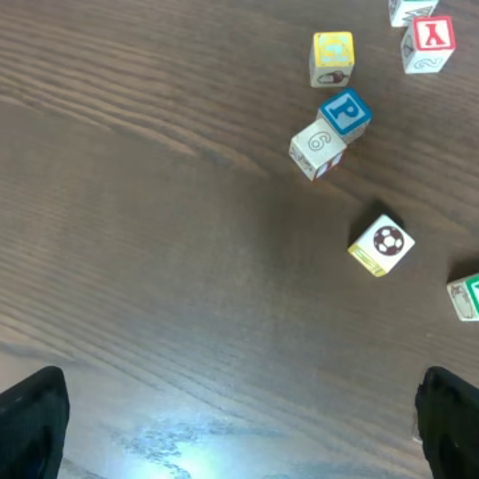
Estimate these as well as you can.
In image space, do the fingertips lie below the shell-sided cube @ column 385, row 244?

yes

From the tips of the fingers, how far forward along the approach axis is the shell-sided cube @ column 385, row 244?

20.0 cm

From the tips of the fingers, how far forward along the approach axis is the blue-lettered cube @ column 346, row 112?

26.3 cm

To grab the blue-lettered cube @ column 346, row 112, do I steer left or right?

right

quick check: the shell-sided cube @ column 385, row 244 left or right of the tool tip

right

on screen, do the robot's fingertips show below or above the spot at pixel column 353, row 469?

above

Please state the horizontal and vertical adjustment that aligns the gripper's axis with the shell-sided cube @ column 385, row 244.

right by 10.3 cm; down by 6.4 cm

